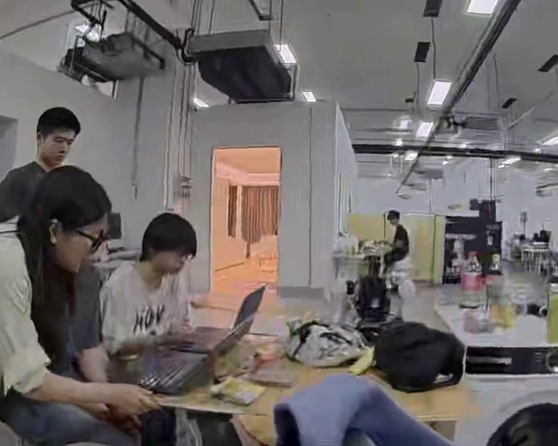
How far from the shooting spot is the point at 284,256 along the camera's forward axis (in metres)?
6.122

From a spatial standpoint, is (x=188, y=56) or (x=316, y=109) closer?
(x=188, y=56)

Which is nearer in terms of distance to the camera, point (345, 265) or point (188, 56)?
point (188, 56)

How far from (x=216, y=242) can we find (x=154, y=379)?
216.42 inches

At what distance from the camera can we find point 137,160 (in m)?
5.838

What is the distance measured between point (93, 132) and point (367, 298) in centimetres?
468.4

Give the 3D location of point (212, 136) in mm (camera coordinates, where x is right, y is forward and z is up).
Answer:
(-1059, 6302, 1365)

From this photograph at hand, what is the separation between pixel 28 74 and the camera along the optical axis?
13.587 ft

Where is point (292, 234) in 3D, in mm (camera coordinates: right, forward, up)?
(208, 6113, -170)

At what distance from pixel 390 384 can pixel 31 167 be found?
1.618 meters

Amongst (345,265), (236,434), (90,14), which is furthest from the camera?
(345,265)

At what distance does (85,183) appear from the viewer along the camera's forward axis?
0.940 meters

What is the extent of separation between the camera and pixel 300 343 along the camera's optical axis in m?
1.239

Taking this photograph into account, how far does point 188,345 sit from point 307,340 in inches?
15.10

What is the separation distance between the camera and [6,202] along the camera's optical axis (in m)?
1.416

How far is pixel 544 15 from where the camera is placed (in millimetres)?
5644

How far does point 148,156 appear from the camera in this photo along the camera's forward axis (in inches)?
230.07

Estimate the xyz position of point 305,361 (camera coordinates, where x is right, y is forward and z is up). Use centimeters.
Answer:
(7.7, 120.6, -42.8)

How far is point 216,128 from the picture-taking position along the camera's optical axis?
20.664 ft

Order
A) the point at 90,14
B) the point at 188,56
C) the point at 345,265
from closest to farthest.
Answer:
the point at 90,14 < the point at 188,56 < the point at 345,265

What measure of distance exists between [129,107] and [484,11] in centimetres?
497.1

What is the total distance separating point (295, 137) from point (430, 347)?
5.387 metres

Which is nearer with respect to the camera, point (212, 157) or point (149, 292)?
point (149, 292)
